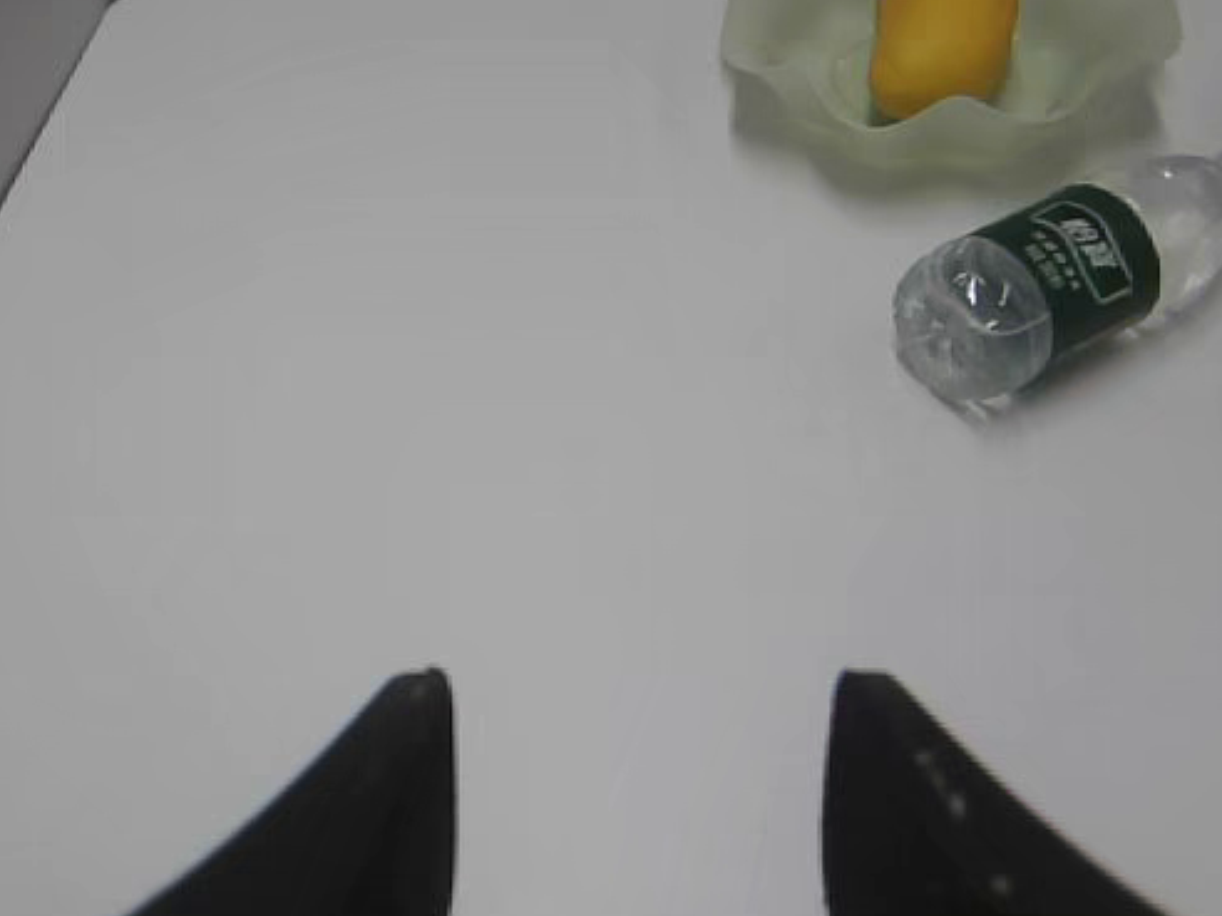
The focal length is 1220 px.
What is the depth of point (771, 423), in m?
0.45
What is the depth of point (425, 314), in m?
0.50
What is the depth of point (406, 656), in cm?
39.4
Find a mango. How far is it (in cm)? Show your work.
Position in the image: (947, 6)
Opposite edges: (878, 27), (1014, 27)
Size in the image = 1014 - 878 = 136 px
Actual size ~ 5.9 cm
Distance = focal length * actual size / size in the image = 1220 * 5.9 / 136 = 52.9 cm
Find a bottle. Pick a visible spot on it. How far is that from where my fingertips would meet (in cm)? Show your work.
Where the fingertips would meet: at (636, 792), depth ~ 12.0 cm
Bottle: at (1118, 246), depth ~ 43.0 cm
Forward = object depth - fingertip depth = 43.0 - 12.0 = 31.0 cm
Right of the fingertips ~ 17.6 cm
Down from the fingertips ~ -10.0 cm
Distance = sqrt(forward**2 + right**2 + down**2) = sqrt(31.0**2 + 17.6**2 + (-10.0)**2) = 37.0 cm
